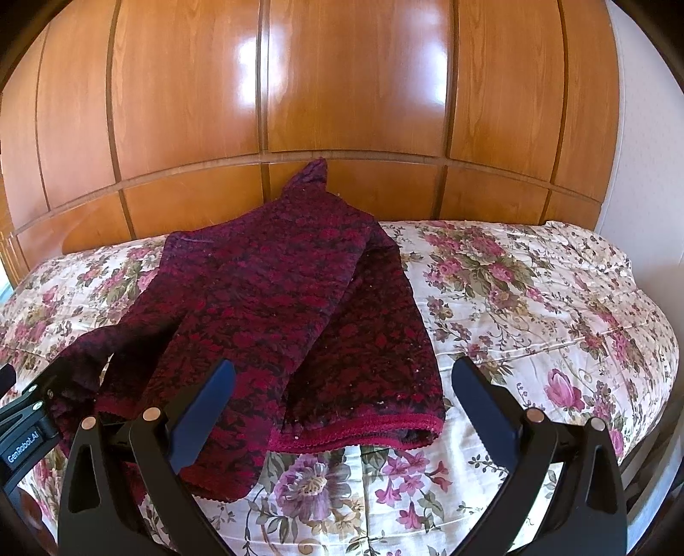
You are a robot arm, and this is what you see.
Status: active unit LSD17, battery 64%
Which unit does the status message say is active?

LSD17

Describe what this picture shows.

A dark red patterned cloth or garment lies on a floral bedspread in front of a glossy wooden panelled surface, with black gripper fingers at the lower edges.

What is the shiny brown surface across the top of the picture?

A wooden panelled headboard

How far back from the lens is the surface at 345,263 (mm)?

306 millimetres.

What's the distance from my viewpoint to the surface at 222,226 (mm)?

382 millimetres.

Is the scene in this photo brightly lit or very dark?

Brightly lit

